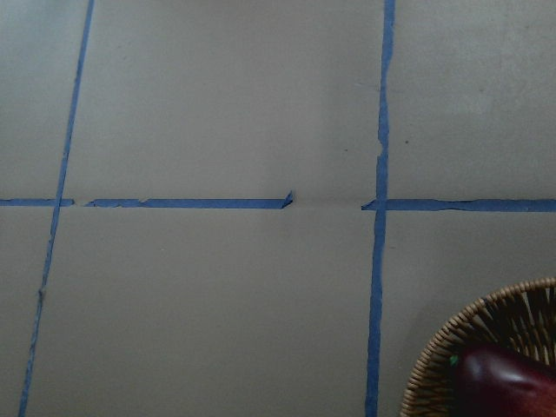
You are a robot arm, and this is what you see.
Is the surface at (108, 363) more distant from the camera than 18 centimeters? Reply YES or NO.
YES.
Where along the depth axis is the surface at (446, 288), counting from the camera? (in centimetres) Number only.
32.7
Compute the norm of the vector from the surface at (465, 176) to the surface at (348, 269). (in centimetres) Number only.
12.6
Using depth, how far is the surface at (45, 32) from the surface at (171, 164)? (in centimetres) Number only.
32.1
